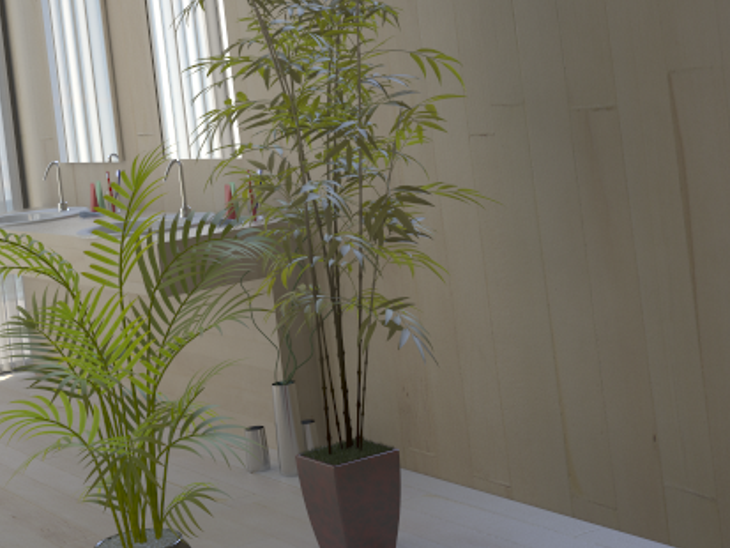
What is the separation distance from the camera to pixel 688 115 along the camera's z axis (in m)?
3.67

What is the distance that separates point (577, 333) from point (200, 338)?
1.99 metres

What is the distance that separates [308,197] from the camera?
372cm

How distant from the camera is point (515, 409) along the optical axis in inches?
175

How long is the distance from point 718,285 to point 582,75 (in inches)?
25.3

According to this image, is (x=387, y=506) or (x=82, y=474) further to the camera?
(x=82, y=474)

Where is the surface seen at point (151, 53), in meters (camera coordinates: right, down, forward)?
(-0.84, -0.86, 6.06)

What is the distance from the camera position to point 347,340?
5.16m

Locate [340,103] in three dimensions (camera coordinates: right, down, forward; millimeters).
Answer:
(-63, -434, 3970)

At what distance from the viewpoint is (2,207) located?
7.29m

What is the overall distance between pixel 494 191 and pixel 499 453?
0.76 meters

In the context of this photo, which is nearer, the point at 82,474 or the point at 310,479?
the point at 310,479

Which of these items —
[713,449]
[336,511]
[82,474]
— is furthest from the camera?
[82,474]

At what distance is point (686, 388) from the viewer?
3854 mm

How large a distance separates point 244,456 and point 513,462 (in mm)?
1197

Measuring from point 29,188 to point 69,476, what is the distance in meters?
2.40

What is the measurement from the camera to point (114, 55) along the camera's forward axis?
20.9 ft

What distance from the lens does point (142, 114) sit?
6.22 metres

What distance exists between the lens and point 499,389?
450cm

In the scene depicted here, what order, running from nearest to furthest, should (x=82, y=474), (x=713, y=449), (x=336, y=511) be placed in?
(x=713, y=449)
(x=336, y=511)
(x=82, y=474)

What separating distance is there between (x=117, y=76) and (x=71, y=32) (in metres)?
0.44

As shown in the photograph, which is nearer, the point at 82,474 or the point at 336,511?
the point at 336,511

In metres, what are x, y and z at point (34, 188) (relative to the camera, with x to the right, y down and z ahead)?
(-1.57, -0.40, 7.38)
